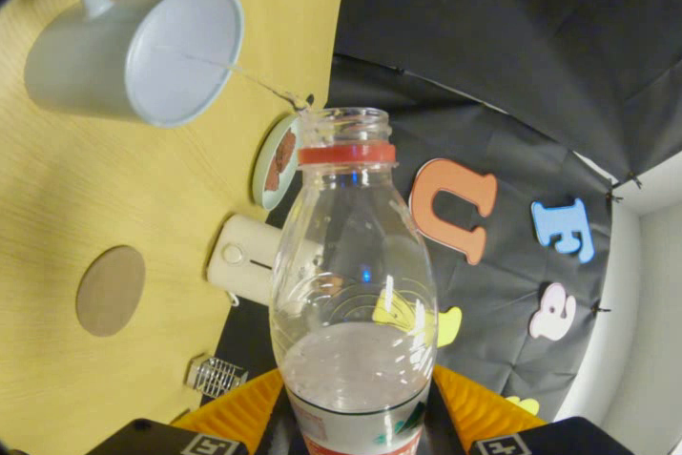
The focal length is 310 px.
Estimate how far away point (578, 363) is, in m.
1.091
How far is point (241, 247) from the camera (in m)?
0.448
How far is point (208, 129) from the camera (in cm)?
32.6
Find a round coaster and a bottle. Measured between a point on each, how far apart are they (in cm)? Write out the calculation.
Round coaster: pixel (110, 289), depth ≈ 22.8 cm
Bottle: pixel (352, 305), depth ≈ 8.8 cm
Offset in the image plane ≈ 24.1 cm
Depth offset = 22.8 − 8.8 = 14.0 cm
Total distance = √(offset in the image plane² + depth offset²) = √(24.1² + 14.0²) = 27.9 cm
